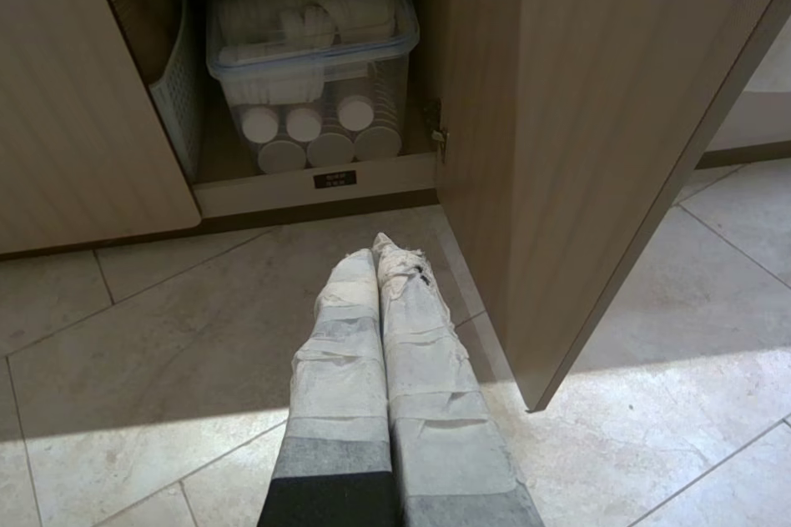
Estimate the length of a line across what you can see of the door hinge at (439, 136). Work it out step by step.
True size ≈ 9.5 cm
Edges: (430, 101), (445, 160)
Apparent size = sqrt((445 - 430)^2 + (160 - 101)^2) = 61 px
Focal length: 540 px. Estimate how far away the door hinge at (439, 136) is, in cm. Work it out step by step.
Depth = focal length * true size / apparent size = 540 * 9.5 / 61 = 84.1 cm
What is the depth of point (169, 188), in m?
0.853
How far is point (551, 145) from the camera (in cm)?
49.1
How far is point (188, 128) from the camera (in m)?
0.896
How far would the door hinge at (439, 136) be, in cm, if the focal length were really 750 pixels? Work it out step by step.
Depth = focal length * true size / apparent size = 750 * 9.5 / 61 = 116.8 cm
